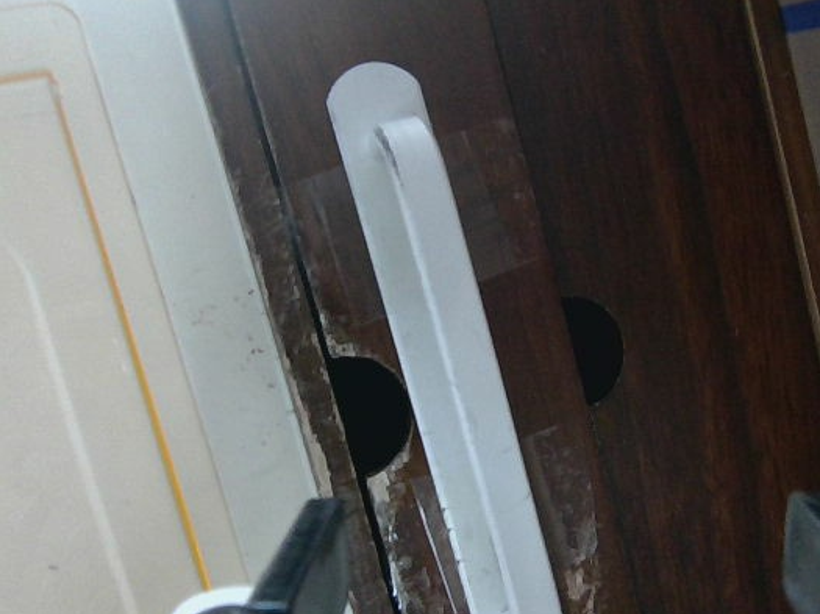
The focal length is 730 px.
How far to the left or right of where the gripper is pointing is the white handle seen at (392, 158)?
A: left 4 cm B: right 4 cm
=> A
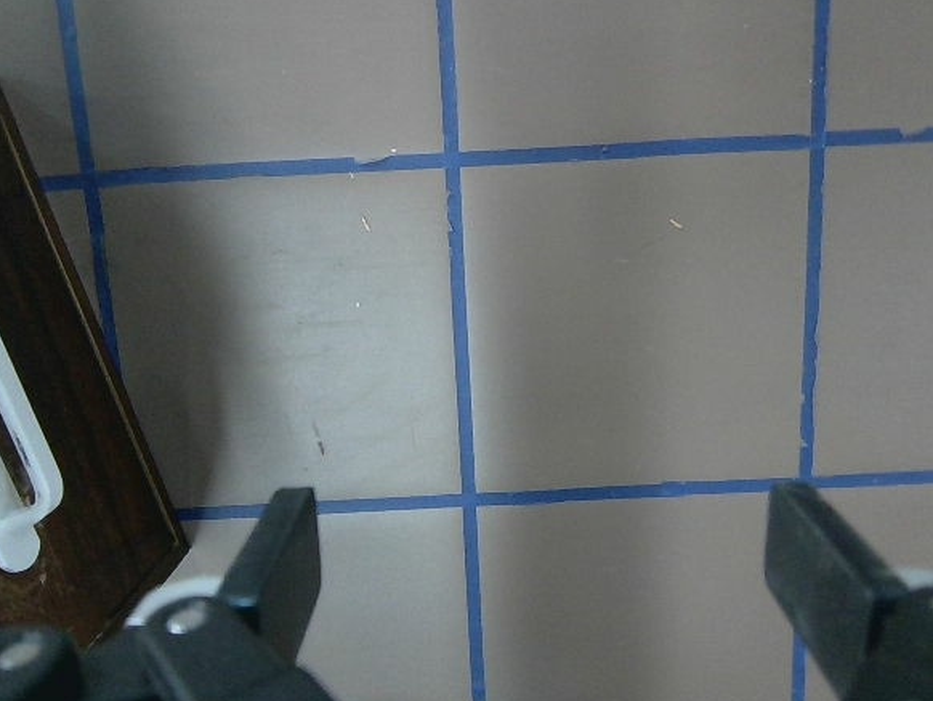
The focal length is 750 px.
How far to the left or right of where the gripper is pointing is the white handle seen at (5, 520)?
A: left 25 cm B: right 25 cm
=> A
